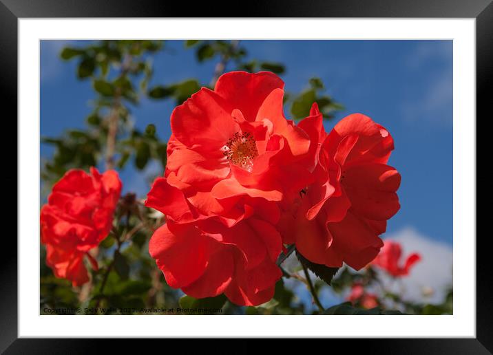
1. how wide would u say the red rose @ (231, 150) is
8.2 cm
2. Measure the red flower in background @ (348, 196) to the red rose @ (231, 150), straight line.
6.4 cm
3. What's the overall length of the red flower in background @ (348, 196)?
7.4 cm
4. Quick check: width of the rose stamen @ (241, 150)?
1.7 cm
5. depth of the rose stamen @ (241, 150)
35.2 cm
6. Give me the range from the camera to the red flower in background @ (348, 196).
34.2 cm
